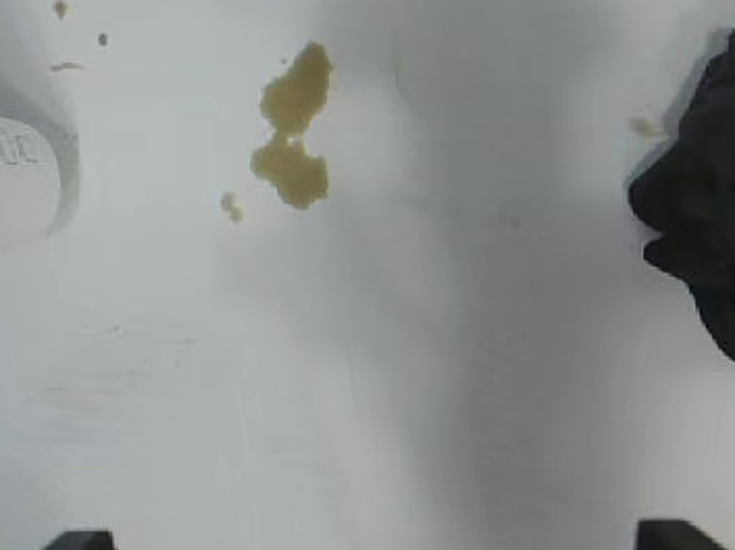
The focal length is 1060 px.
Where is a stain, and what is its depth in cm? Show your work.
Pixel: (296, 94)
Opposite edges: (288, 202), (293, 63)
Size in the image = √((293 - 288)² + (202 - 63)²) = 139 px
Actual size ≈ 5.3 cm
Depth = focal length × actual size / size in the image = 1060 × 5.3 / 139 = 40.4 cm
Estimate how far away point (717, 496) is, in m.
0.327
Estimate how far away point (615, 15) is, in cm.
33.6
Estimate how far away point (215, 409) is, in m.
0.444
